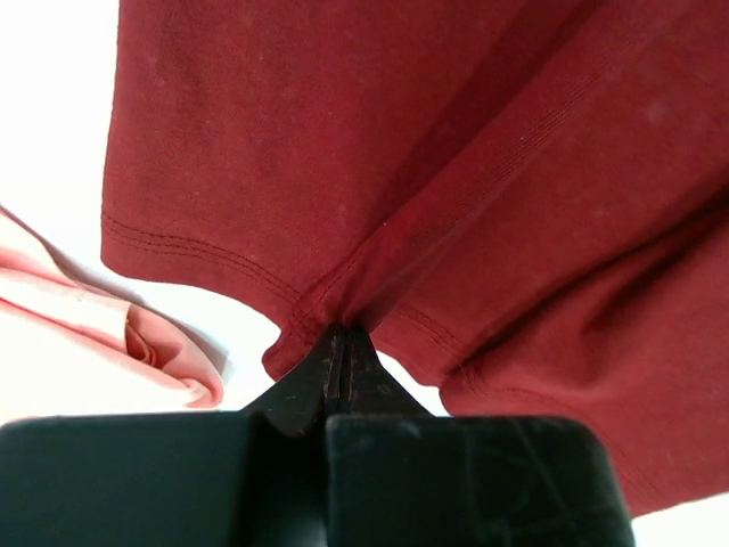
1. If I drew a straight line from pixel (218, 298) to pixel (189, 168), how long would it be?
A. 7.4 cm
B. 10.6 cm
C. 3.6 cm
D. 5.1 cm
A. 7.4 cm
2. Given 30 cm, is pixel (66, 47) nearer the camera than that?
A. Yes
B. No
A. Yes
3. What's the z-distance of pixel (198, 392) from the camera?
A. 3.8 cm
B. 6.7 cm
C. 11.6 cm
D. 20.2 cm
D. 20.2 cm
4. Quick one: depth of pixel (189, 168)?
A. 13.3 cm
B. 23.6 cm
A. 13.3 cm
